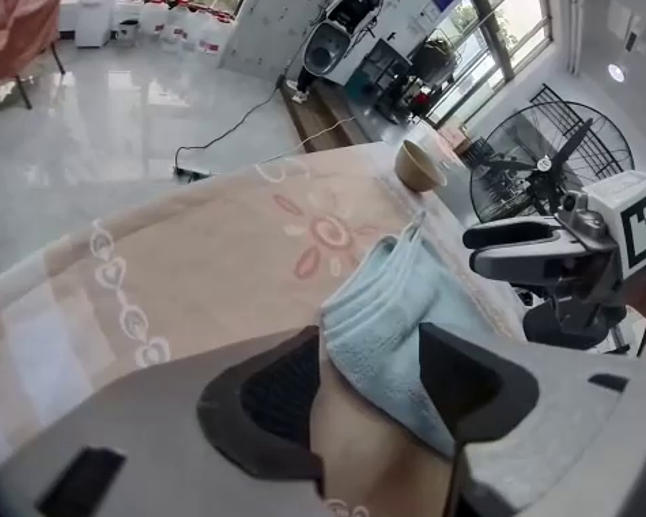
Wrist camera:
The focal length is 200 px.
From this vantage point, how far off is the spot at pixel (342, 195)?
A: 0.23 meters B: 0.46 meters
A
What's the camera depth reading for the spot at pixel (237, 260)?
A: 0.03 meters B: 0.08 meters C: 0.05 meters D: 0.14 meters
D
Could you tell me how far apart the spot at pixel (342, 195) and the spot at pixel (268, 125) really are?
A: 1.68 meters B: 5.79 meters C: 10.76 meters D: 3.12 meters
A
